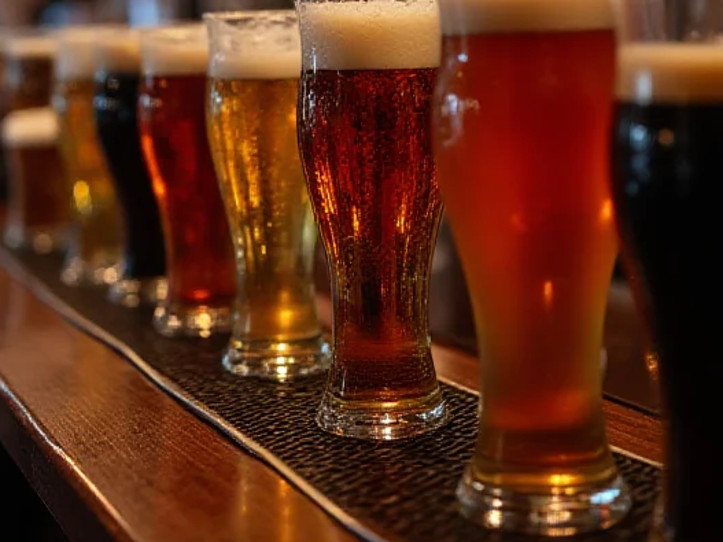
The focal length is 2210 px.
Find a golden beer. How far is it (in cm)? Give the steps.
Pixel: (264, 194)
Edges: (247, 13), (283, 378)
Size in pixels = √((283 - 247)² + (378 - 13)²) = 367 px
True size ≈ 19.5 cm
Distance = focal length × true size / size in pixels = 2210 × 19.5 / 367 = 117.4 cm
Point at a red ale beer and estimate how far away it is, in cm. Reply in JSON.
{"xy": [373, 203], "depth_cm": 104.9}
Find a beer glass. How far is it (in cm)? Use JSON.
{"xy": [531, 232], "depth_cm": 92.0}
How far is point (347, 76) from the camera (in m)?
1.047
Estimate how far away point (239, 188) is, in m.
1.179
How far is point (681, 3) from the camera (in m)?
0.845
